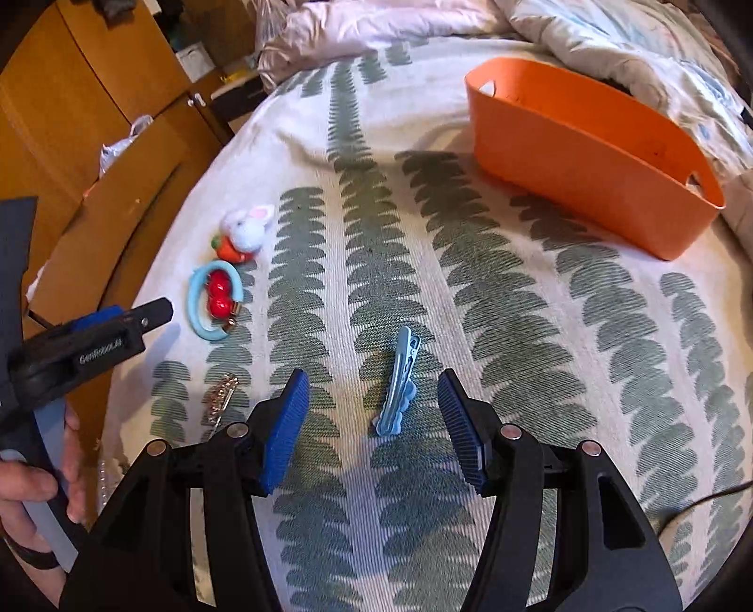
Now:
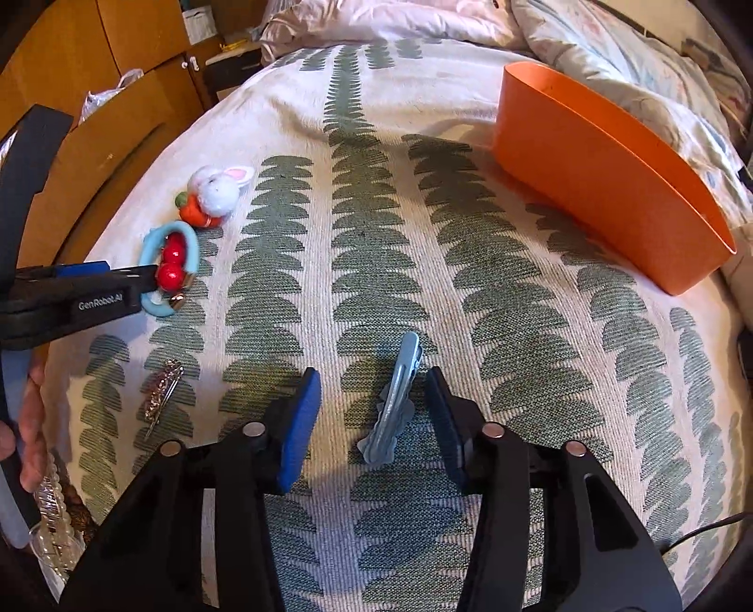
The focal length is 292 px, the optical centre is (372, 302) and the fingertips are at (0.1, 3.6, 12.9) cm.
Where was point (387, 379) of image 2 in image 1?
[393, 367]
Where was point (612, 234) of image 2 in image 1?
[592, 212]
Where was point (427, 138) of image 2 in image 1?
[416, 153]
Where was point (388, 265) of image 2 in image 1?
[392, 274]
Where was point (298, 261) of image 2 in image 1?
[320, 281]
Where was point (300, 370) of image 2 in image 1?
[328, 368]
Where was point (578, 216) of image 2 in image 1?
[557, 201]
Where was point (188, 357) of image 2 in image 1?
[241, 369]
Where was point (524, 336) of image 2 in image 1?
[507, 320]
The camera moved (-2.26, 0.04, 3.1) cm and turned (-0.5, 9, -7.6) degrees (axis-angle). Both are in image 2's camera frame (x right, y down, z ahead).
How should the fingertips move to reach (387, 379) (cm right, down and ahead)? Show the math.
Match in image 1: (393, 367)
Lens distortion: small
Corrected for the turn = (393, 367) rotated by (0.5, -9, 7.6) degrees = (339, 364)
Disparity in x = 339 - 387 = -48 px
Pixels from centre = 339 - 372 = -33 px
Depth = (focal length × move right - pixels from centre × move ahead) / disparity = (292 × (-2.26) - (-33) × 3.1) / (-48) = (-659.92 - (-102.3)) / (-48) = -557.62 / (-48) = 11.6 cm
Right of the camera = (x - centre x) × depth / focal length = (387 - 372) × 11.6 / 292 = 0.6 cm
Down from the camera = (y - centre y) × depth / focal length = (379 - 302) × 11.6 / 292 = 3.1 cm
From the fingertips = (right, down, depth) - fingertips = (0.6, 3.1, 11.6) - (0.1, 3.6, 12.9) = (0.5, -0.5, -1.3) cm
Is that point where the fingertips would close? yes
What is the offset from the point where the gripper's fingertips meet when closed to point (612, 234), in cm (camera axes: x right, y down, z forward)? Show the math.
Match in image 1: (592, 212)
Lens distortion: too large to triangulate
Estimated depth ≈ 12.9 cm
Right of the camera ≈ 14.6 cm
Down from the camera ≈ -4.1 cm
From the fingertips = (right, down, depth) - fingertips = (14.6, -4.1, 12.9) - (0.1, 3.6, 12.9) = (14.5, -7.7, 0.0) cm
Is that point where the fingertips would close? no
